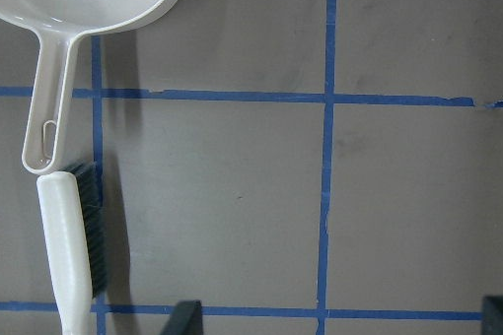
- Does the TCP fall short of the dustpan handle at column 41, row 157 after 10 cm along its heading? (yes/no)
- yes
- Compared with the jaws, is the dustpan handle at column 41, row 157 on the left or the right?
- Left for the dustpan handle at column 41, row 157.
